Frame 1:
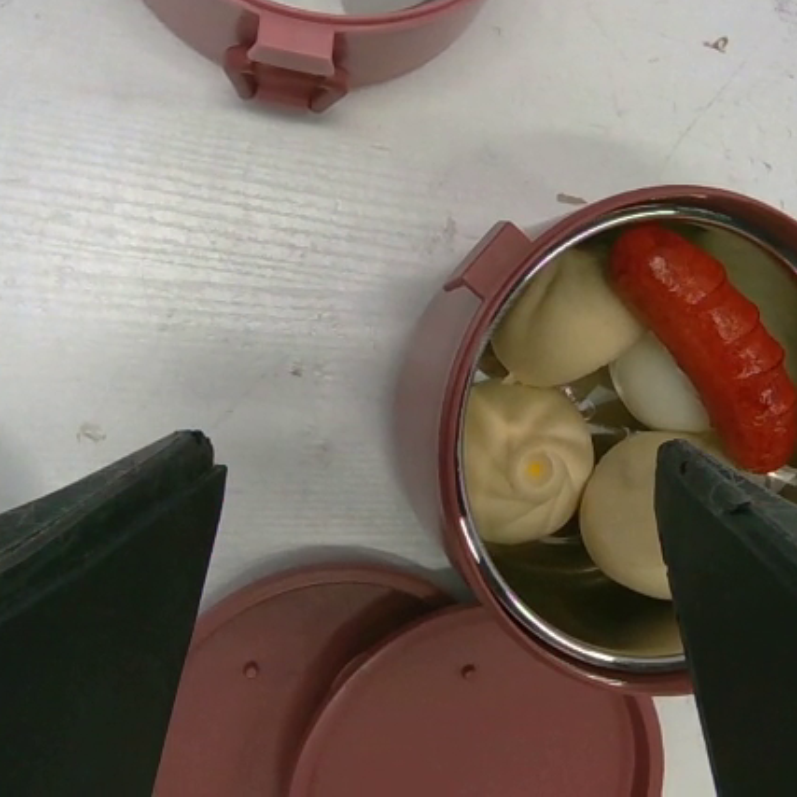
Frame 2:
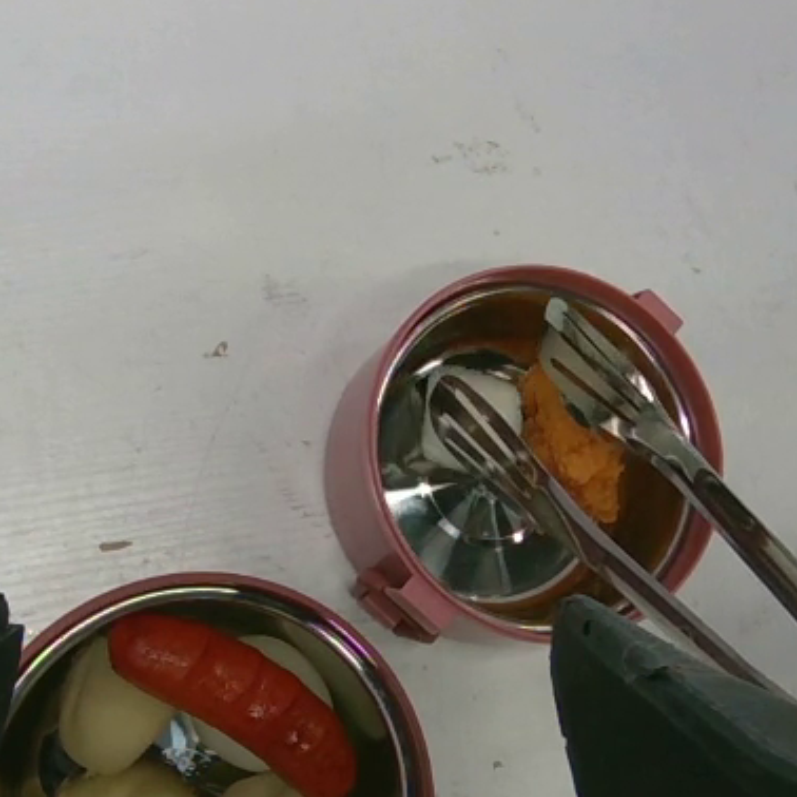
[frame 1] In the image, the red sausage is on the right.
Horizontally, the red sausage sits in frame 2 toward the left.
